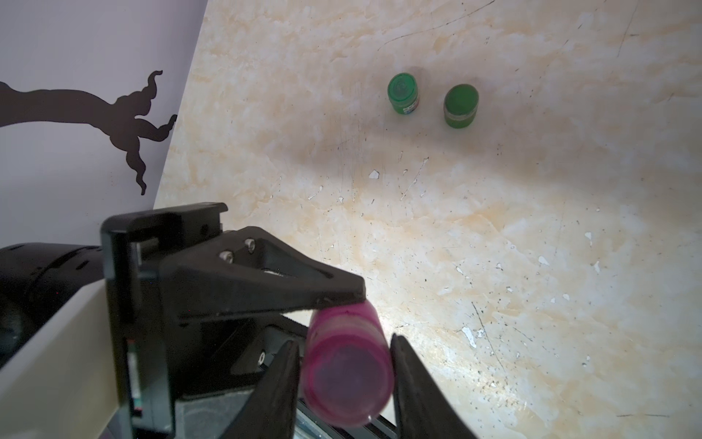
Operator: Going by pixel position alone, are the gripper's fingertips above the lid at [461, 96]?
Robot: no
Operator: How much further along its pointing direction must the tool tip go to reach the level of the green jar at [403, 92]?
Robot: approx. 247mm
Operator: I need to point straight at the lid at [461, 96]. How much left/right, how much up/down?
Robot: right: 121mm, then up: 73mm
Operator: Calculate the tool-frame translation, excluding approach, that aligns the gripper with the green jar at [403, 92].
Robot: right: 67mm, then up: 76mm
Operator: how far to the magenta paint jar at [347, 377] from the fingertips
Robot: approx. 12mm
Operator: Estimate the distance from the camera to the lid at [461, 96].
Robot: approx. 253mm
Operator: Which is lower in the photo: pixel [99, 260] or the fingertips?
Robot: the fingertips
